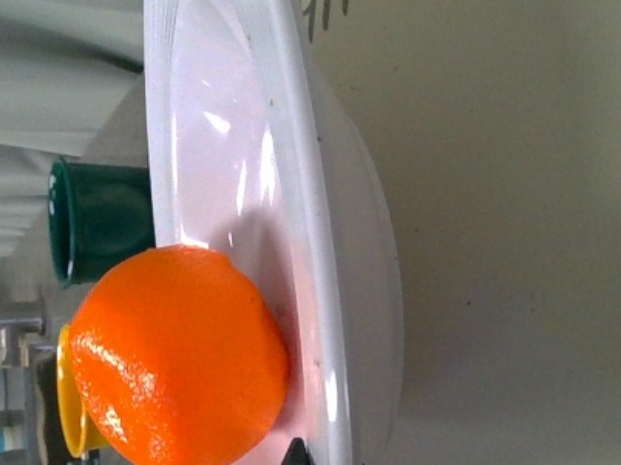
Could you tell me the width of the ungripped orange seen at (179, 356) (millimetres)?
around 52 millimetres
